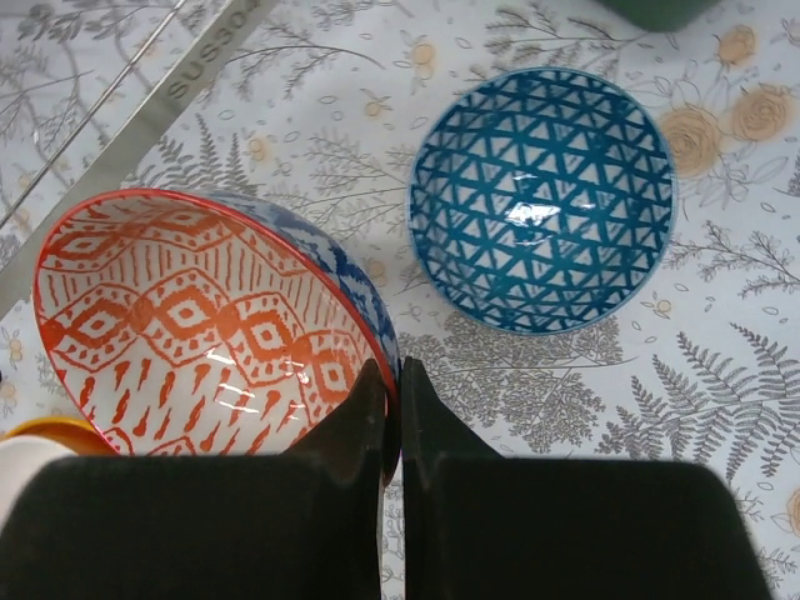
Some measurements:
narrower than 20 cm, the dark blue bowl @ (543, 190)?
Yes
